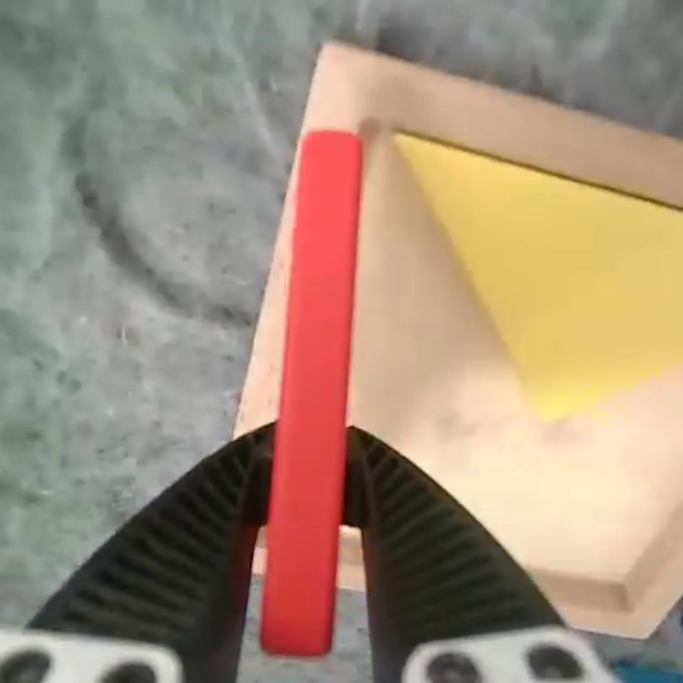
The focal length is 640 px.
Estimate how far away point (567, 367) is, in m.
0.13
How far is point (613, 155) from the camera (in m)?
0.11
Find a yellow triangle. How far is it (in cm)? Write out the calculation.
Position in the image: (585, 285)
Edges: (546, 417), (608, 191)
Size in pixels = √((608 - 546)² + (417 - 191)²) = 234 px
Physical size ≈ 4.8 cm
Depth = focal length · physical size / size in pixels = 640 · 4.8 / 234 = 13.1 cm
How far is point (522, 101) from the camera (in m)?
0.11
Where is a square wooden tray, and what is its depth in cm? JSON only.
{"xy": [557, 135], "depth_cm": 11.1}
